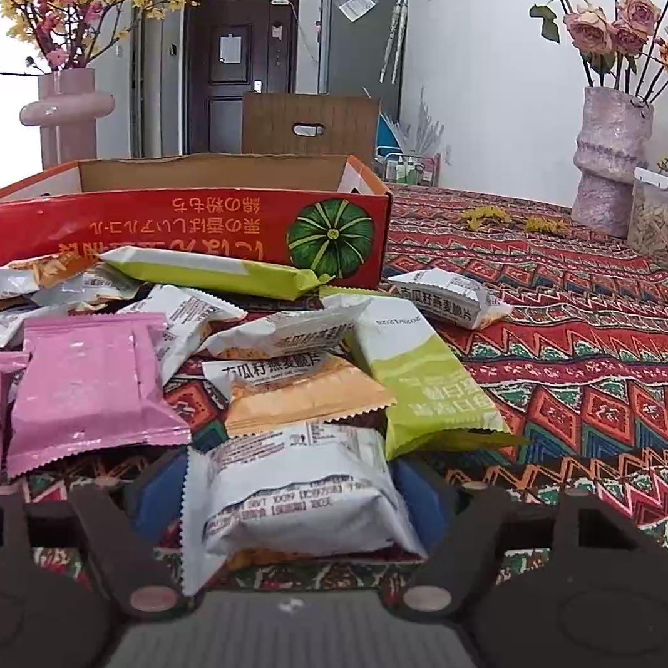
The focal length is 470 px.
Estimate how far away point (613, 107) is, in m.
0.506
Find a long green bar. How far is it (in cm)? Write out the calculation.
Position in the image: (216, 272)
Edges: (99, 257), (321, 287)
Size in pixels = sqrt((321 - 99)^2 + (287 - 257)^2) = 224 px
True size: about 13.5 cm
Depth = focal length * true size / size in pixels = 470 * 13.5 / 224 = 28.3 cm
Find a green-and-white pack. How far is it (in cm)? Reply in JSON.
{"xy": [423, 389], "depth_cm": 18.3}
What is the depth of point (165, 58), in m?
3.514
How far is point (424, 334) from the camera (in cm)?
22.3
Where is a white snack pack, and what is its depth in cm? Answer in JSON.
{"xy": [297, 501], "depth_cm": 11.1}
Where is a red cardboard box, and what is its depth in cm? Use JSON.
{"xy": [179, 226], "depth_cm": 29.9}
